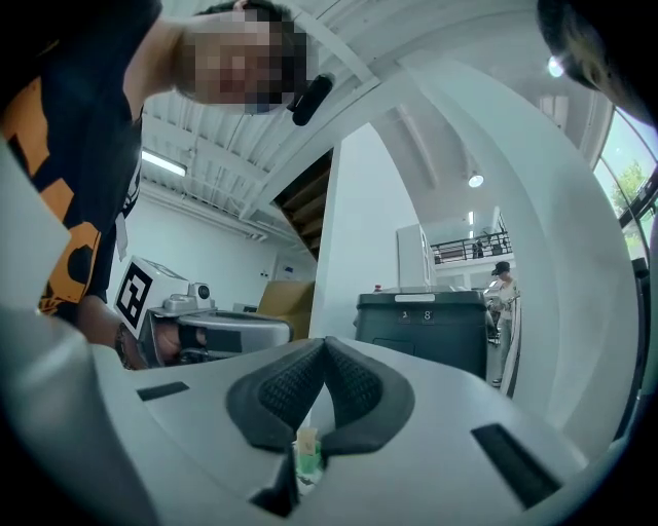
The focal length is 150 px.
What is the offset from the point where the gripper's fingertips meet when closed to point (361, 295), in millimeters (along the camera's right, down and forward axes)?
(142, 89, 505)

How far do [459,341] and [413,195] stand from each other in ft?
15.034

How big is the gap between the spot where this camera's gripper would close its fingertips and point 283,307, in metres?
0.730

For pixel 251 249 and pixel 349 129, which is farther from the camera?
pixel 251 249

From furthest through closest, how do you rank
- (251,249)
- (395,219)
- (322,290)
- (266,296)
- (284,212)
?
(251,249) → (284,212) → (395,219) → (322,290) → (266,296)

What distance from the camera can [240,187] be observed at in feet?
7.143

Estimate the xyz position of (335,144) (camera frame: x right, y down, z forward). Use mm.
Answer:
(71, -1079, 1244)

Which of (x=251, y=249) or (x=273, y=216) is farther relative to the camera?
(x=251, y=249)

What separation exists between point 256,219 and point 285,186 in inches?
50.45

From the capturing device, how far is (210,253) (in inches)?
103.42

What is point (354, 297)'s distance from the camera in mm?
949

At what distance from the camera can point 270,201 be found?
7.167 feet

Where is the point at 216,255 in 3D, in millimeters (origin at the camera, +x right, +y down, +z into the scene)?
(-2216, -103, 2700)

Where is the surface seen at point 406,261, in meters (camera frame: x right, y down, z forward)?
(0.797, 0.010, 1.477)

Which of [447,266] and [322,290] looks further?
[447,266]

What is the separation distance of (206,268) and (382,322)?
10.577 ft

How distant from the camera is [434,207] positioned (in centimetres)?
378.0

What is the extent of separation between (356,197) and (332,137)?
66.7cm

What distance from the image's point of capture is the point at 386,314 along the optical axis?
0.558 meters

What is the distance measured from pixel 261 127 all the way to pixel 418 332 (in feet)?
7.005

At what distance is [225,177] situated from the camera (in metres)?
1.946

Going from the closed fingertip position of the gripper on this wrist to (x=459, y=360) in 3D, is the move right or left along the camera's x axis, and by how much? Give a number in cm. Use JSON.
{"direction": "right", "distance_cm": 43.7}

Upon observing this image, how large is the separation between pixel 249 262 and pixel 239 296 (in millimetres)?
742

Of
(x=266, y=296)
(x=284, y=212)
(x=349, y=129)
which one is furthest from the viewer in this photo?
(x=284, y=212)

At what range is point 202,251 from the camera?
2521 mm

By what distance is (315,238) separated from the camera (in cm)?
252.4

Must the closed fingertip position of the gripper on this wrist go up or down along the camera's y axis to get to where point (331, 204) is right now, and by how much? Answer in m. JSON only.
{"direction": "up", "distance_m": 0.420}
